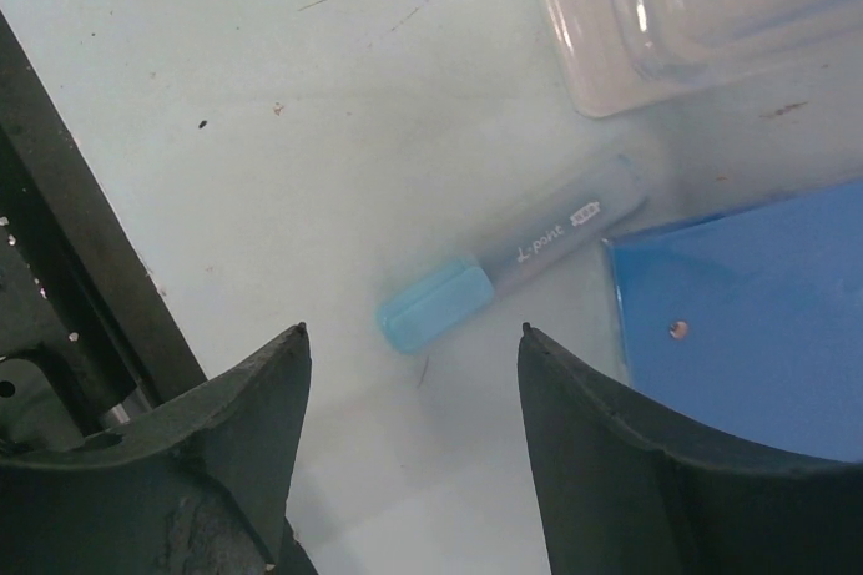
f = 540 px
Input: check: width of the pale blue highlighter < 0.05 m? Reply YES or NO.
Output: YES.
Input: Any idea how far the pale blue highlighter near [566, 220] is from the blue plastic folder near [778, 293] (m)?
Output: 0.101 m.
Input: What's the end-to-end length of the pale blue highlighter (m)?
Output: 0.120 m.
